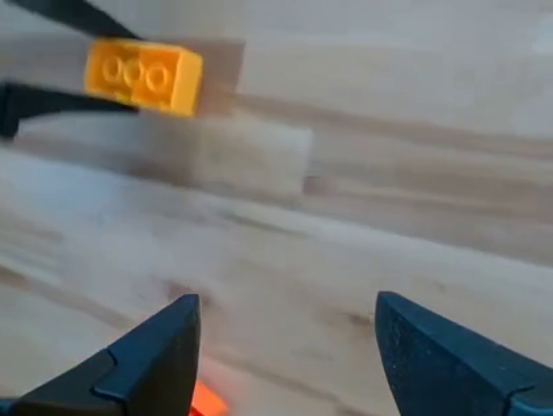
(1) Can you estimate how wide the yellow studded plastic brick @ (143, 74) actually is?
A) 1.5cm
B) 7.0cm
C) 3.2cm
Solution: C
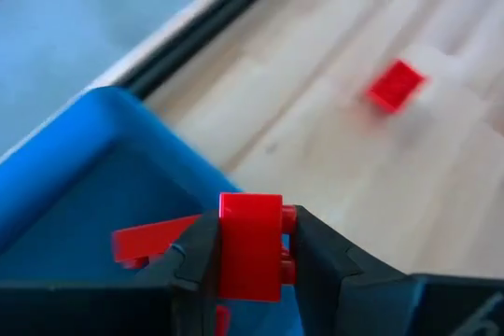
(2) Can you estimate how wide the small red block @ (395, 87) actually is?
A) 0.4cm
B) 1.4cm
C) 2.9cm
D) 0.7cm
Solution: C
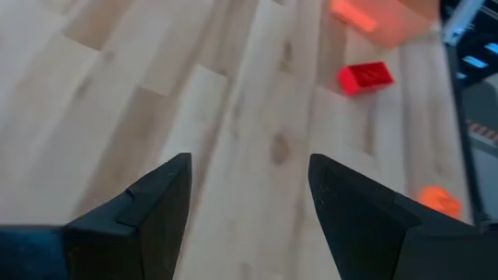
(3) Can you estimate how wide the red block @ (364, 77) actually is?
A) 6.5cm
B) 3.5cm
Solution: B
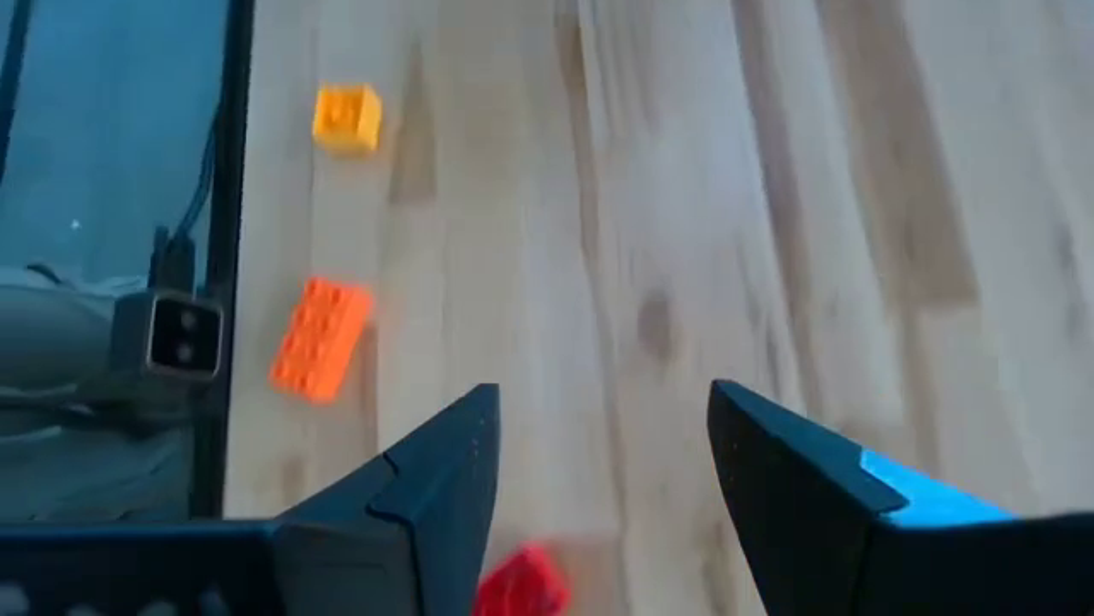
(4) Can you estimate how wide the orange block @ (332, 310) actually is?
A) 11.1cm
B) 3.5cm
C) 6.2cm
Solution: B
